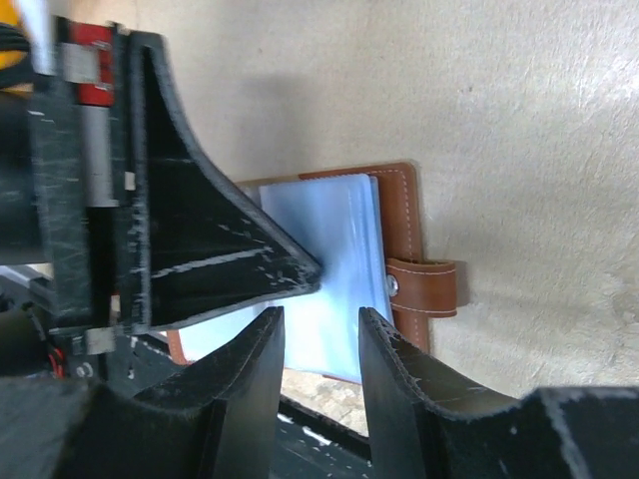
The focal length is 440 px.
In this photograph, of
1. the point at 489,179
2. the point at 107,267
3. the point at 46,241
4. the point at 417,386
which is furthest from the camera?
the point at 489,179

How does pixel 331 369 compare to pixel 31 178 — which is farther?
pixel 331 369

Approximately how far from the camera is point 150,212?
14.9 centimetres

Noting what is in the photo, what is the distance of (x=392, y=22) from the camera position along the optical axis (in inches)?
6.73

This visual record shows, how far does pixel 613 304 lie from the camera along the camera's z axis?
0.146 meters

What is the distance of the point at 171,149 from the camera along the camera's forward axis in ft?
0.466

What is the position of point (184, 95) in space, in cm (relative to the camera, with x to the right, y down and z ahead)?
(-7.7, -8.2, 24.7)

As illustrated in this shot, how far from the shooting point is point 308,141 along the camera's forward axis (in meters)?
0.205

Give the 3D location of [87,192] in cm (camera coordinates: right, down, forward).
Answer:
(-6.6, -1.4, 12.4)

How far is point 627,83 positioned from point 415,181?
7.6 cm

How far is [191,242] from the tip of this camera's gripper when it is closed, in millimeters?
56

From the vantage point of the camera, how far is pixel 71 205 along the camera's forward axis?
12.1cm

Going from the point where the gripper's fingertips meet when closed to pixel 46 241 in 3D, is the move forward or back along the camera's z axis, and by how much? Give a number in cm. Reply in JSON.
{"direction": "back", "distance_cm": 2.6}

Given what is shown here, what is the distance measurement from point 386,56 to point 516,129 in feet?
0.195

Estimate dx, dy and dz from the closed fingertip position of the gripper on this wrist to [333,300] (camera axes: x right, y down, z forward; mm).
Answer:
(7, 0, 54)

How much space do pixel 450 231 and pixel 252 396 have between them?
0.390 ft

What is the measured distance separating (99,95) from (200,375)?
0.268 feet

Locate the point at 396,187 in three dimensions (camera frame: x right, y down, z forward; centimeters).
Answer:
(3.2, -2.2, 17.9)

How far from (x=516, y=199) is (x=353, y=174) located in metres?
0.065

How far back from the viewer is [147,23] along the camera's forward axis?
0.827 feet

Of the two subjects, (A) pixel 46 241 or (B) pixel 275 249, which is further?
(B) pixel 275 249

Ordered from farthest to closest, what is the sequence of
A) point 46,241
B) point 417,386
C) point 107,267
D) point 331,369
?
point 331,369 > point 107,267 > point 46,241 > point 417,386

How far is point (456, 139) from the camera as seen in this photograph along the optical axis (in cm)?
16.6

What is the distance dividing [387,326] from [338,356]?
95 millimetres

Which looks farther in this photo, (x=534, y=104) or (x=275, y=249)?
(x=275, y=249)

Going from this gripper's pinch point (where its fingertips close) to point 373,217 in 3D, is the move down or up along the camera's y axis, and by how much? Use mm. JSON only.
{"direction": "up", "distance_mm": 38}

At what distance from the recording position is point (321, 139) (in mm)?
200
